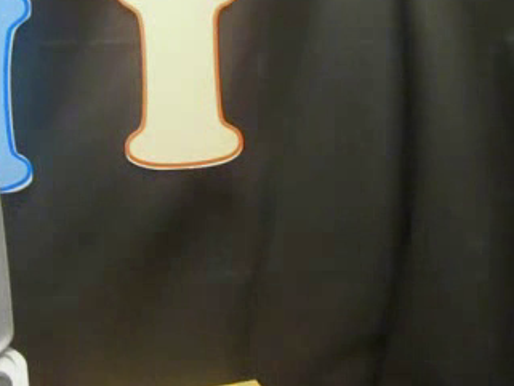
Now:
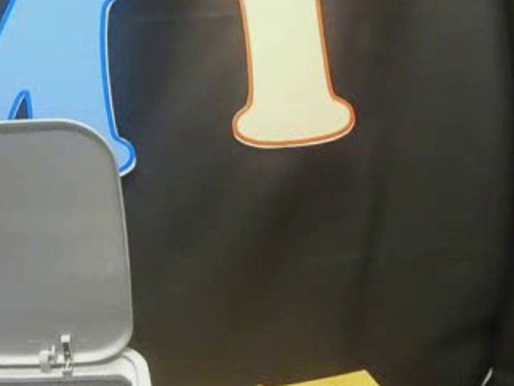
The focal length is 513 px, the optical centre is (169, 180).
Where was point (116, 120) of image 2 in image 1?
[14, 138]
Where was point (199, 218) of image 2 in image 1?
[88, 233]
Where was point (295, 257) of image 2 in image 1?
[180, 272]
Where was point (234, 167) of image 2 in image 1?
[125, 185]
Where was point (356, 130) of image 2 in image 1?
[244, 155]
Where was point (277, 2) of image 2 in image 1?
[176, 32]
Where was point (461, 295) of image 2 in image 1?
[347, 312]
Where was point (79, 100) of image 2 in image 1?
out of view
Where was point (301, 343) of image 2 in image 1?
[189, 351]
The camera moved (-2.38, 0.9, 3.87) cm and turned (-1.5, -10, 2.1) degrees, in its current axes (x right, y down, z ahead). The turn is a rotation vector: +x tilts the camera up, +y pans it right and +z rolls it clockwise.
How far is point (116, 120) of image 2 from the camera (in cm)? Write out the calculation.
In image 1: (14, 138)
Lens distortion: too large to triangulate
Estimated depth ≈ 59.3 cm
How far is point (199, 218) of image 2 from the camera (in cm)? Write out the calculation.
In image 1: (88, 233)
Lens distortion: too large to triangulate
Estimated depth ≈ 63.9 cm
